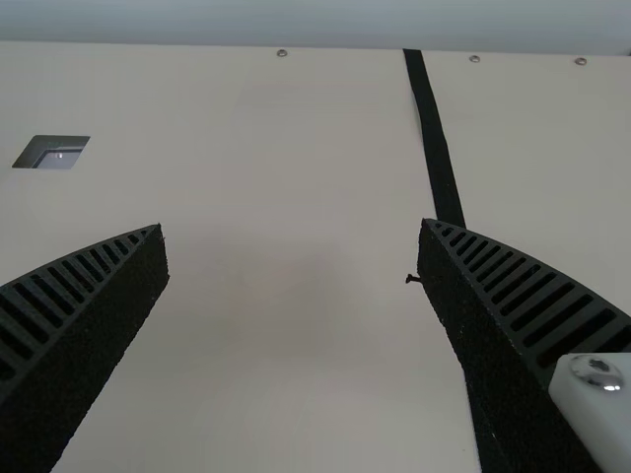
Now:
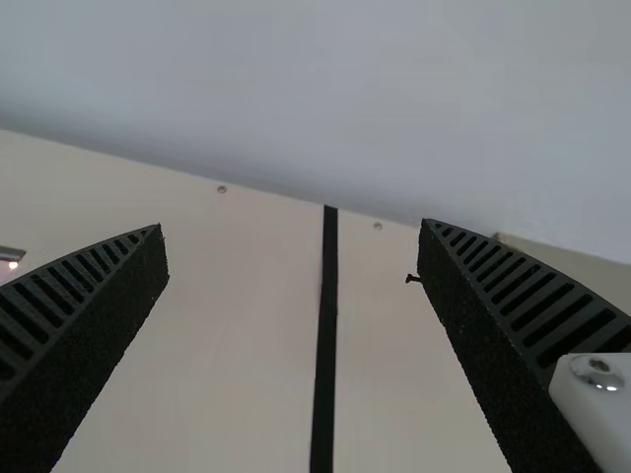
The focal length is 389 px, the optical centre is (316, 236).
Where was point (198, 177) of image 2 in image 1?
[251, 47]
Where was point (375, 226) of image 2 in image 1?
[471, 59]
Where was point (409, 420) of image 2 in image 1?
[570, 243]
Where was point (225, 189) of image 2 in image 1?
[284, 53]
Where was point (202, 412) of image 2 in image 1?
[305, 258]
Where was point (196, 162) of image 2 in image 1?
[246, 37]
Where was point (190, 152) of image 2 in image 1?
[237, 25]
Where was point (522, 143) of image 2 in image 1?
out of view
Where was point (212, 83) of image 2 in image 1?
out of view
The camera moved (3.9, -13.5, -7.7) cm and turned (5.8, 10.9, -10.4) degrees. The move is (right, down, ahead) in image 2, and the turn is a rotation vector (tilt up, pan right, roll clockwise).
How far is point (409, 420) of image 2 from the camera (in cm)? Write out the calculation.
Same point in image 1: (570, 243)
Lens distortion: small
Without the rotation = (570, 243) rotated by (-5.8, -10.9, 10.4) degrees = (469, 316)
Shift in y = 316 - 420 = -104 px
Pixels from centre = 316 - 236 = 80 px
Depth = (focal length * move down - pixels from centre * move ahead) / shift = (389 * (-13.5) - 80 * (-7.7)) / (-104) = (-5251.5 - (-616)) / (-104) = -4635.5 / (-104) = 44.6 cm
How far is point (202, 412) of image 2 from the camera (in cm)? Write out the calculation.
Same point in image 1: (305, 258)
Lens distortion: small
Without the rotation = (305, 258) rotated by (-5.8, -10.9, 10.4) degrees = (222, 289)
Shift in y = 289 - 412 = -123 px
Pixels from centre = 289 - 236 = 53 px
Depth = (focal length * move down - pixels from centre * move ahead) / shift = (389 * (-13.5) - 53 * (-7.7)) / (-123) = (-5251.5 - (-408.1)) / (-123) = -4843.4 / (-123) = 39.4 cm
